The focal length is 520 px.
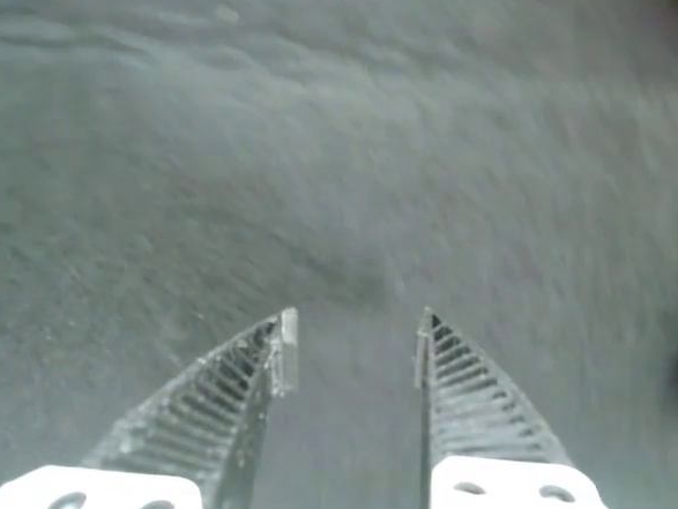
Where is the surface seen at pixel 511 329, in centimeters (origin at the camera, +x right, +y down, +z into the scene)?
(4.4, 1.9, 13.7)

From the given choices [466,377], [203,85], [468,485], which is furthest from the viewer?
[203,85]

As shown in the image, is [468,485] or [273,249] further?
[273,249]

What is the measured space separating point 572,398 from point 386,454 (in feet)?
0.166

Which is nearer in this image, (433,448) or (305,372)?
(433,448)

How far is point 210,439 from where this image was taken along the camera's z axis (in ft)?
0.282

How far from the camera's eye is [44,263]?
136mm

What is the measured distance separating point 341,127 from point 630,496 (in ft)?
0.406

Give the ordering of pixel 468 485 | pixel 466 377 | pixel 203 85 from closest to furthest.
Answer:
pixel 468 485, pixel 466 377, pixel 203 85

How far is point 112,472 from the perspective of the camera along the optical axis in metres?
0.075

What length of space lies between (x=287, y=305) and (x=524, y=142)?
7.4cm

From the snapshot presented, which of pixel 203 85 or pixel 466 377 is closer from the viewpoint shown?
pixel 466 377

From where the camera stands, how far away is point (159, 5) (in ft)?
0.435

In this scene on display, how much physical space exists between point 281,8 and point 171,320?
85 mm

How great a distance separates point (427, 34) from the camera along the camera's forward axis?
0.133 m

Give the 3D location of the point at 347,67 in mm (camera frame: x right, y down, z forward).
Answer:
(2, -48, 133)

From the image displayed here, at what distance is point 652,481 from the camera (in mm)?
141

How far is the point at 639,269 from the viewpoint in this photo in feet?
0.446

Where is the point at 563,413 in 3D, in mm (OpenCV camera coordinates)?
(58, 42, 139)

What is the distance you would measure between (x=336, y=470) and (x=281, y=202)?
0.233 ft

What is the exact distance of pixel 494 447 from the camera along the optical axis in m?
0.084

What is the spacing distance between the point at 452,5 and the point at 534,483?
0.111 meters

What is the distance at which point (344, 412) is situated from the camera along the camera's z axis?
0.137m
